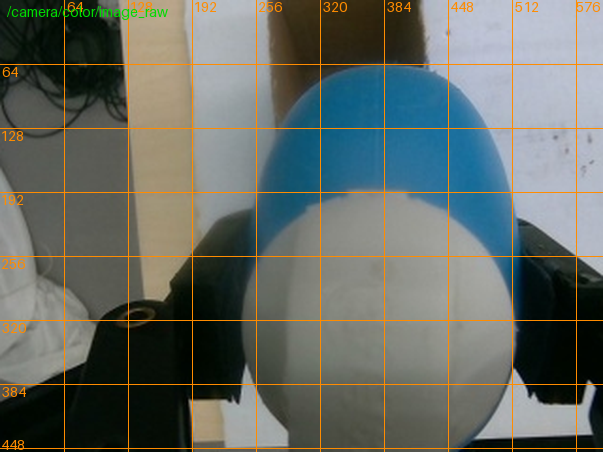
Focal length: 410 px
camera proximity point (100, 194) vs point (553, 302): Point (553, 302).
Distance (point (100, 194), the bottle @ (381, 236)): 1.32 m.
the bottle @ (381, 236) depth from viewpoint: 0.06 m.
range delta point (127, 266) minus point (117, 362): 1.16 m.
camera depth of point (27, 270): 1.22 m.
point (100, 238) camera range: 1.23 m.
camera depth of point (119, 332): 0.07 m.
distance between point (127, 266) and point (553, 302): 1.28 m.
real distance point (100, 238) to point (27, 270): 0.22 m.
